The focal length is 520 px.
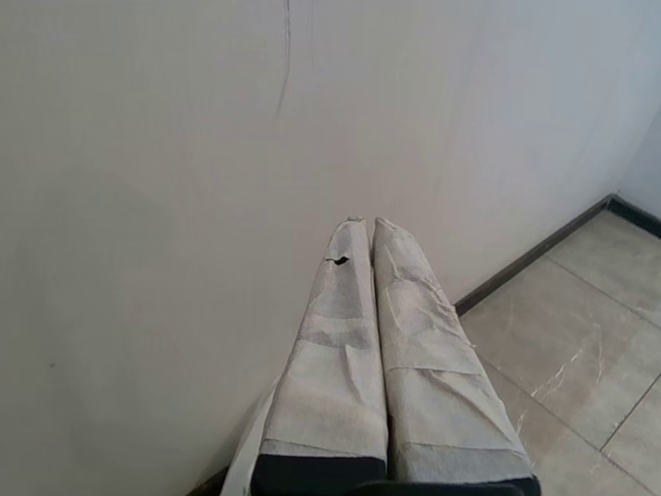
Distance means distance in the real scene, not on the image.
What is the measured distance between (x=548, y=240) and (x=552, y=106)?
0.508 meters

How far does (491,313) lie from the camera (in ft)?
3.818

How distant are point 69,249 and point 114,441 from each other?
0.894 ft

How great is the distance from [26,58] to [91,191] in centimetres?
10.8

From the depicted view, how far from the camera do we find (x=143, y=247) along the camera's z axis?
0.460 metres

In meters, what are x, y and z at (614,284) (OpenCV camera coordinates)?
(0.691, 0.090, 1.283)

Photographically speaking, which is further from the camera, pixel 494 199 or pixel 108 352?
pixel 494 199

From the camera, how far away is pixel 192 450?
696 millimetres

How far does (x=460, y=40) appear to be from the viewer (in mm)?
617

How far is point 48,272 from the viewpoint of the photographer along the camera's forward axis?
1.339 ft

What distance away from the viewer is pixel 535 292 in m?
1.235

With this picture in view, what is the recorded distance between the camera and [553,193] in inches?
45.58

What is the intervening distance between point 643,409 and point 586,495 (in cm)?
25.0

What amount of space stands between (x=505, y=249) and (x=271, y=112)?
0.804 meters

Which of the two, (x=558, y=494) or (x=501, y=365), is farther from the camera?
(x=501, y=365)

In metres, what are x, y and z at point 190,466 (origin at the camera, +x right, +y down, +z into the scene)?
(-0.196, 0.306, 0.717)

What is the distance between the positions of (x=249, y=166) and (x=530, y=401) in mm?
771

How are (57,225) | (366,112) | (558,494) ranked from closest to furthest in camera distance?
(57,225) → (366,112) → (558,494)

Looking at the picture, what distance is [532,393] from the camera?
100.7 centimetres

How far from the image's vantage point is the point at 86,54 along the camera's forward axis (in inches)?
13.51

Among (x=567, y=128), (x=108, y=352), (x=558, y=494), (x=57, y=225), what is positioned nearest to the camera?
(x=57, y=225)

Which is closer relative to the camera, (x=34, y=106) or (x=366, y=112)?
(x=34, y=106)

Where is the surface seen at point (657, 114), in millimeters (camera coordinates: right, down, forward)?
(842, -342, 1366)
